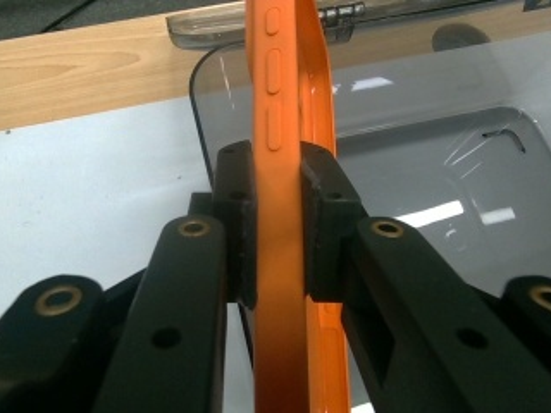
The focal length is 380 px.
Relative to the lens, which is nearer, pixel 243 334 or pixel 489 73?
pixel 243 334

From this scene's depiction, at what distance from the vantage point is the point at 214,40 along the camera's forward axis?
15.5cm

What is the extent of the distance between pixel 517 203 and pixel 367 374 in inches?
8.58

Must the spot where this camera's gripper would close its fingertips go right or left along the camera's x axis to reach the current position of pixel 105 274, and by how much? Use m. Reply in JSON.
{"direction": "left", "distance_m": 0.092}

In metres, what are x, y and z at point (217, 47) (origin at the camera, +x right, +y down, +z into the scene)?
(-0.023, -0.064, 0.149)

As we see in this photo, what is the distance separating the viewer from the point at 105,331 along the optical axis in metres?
0.06

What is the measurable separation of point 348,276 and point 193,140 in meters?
0.18

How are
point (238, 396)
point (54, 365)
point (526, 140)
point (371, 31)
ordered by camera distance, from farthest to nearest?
point (526, 140) > point (238, 396) > point (371, 31) > point (54, 365)

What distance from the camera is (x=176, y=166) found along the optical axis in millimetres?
233

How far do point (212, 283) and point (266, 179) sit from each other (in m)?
0.04

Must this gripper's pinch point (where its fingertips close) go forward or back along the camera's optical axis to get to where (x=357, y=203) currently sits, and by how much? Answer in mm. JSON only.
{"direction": "back", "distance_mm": 24}

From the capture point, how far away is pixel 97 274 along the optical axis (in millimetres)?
205

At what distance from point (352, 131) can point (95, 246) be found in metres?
0.18

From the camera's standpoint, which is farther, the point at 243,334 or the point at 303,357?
the point at 243,334

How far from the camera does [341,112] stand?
0.836ft

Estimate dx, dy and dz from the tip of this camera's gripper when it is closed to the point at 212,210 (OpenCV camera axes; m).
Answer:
(-0.010, 0.006, -0.021)

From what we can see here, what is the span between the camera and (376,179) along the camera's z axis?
0.24m

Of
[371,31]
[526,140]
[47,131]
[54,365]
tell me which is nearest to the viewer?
[54,365]

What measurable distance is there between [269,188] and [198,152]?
154 millimetres

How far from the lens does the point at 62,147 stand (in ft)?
0.75

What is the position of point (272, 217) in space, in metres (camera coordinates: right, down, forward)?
(-0.001, 0.003, 0.092)

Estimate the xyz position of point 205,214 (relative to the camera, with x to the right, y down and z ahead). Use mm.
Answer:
(-17, 2, 90)

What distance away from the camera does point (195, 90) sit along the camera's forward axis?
0.14 meters

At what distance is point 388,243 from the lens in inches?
3.01

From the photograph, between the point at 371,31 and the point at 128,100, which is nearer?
the point at 371,31

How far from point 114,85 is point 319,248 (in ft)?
0.82

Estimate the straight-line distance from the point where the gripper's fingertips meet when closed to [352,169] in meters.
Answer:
0.14
